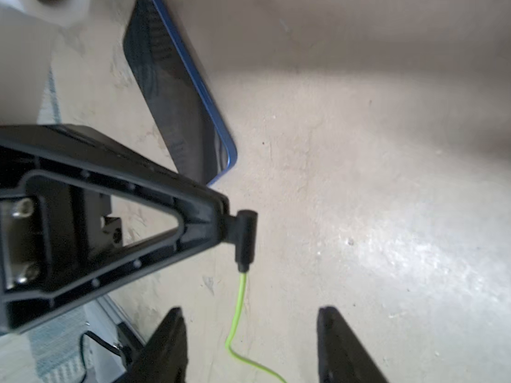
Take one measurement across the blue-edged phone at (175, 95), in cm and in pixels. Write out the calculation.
Physical span ≈ 15.0 cm
Edges: (133, 10), (217, 179)
Apparent span = √((217 - 133)² + (179 - 10)²) = 189 px
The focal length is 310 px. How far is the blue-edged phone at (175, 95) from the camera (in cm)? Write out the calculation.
Depth = focal length × physical span / apparent span = 310 × 15.0 / 189 = 24.6 cm
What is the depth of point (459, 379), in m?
0.144
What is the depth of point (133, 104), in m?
0.316
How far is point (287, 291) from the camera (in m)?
0.213
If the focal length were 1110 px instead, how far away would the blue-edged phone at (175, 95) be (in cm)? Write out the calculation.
Depth = focal length × physical span / apparent span = 1110 × 15.0 / 189 = 88.1 cm
